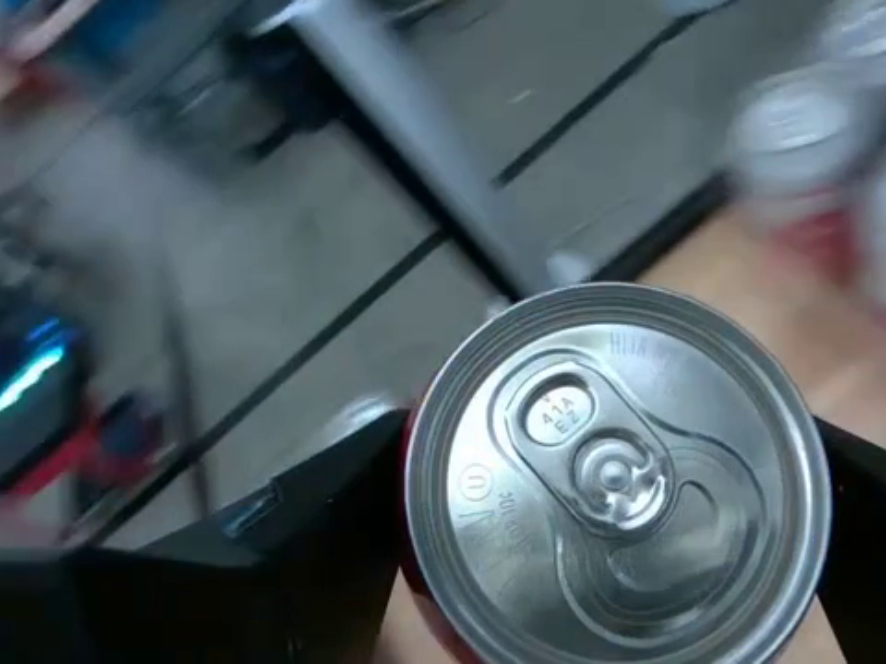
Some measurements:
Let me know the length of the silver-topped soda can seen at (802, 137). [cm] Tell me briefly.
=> The estimate for the length of the silver-topped soda can seen at (802, 137) is 9.5 centimeters.
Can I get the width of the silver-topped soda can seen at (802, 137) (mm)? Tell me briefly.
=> For the silver-topped soda can seen at (802, 137), the width is 60 millimeters.
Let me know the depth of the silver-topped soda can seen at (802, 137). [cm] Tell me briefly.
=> Looking through the camera, the silver-topped soda can seen at (802, 137) is about 29.4 centimeters away.
